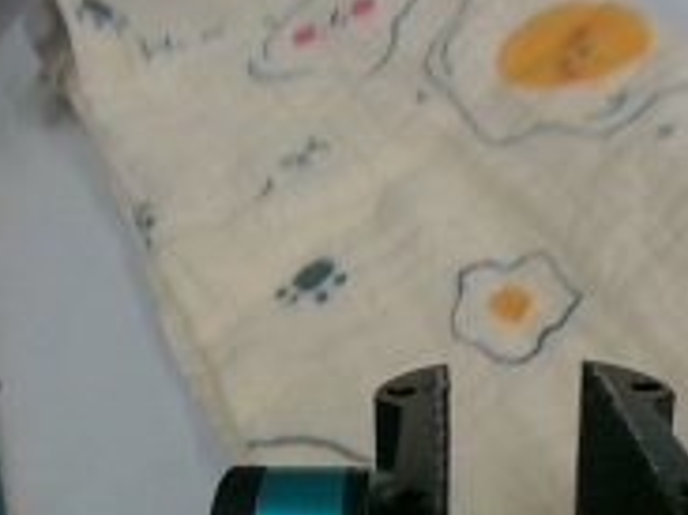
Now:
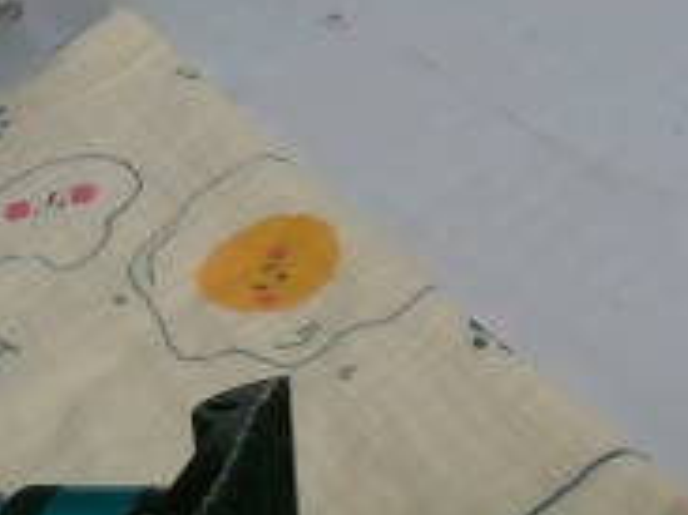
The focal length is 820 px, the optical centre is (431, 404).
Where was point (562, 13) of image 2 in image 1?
out of view
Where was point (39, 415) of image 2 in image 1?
[360, 196]
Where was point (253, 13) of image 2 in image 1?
out of view
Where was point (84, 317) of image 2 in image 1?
[396, 116]
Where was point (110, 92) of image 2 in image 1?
out of view
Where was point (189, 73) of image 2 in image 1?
out of view
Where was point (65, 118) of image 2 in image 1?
out of view
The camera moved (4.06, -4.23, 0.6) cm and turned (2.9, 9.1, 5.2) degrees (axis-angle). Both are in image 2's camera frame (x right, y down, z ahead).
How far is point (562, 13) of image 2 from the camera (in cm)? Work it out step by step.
In image 1: out of view, so can't triangulate
Estimated depth: about 26.9 cm
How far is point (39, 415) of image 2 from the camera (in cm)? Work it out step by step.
In image 1: (360, 196)
Lens distortion: small
With the camera's turn undone = (360, 196) rotated by (-2.9, -9.1, -5.2) degrees = (210, 248)
Disparity in x = 210 - 39 = 171 px
Pixels from centre = 210 - 431 = -221 px
Depth = (focal length * move right - pixels from centre * move ahead) / disparity = (820 * 4.06 - (-221) * 0.6) / 171 = (3329.2 - (-132.6)) / 171 = 3461.8 / 171 = 20.2 cm
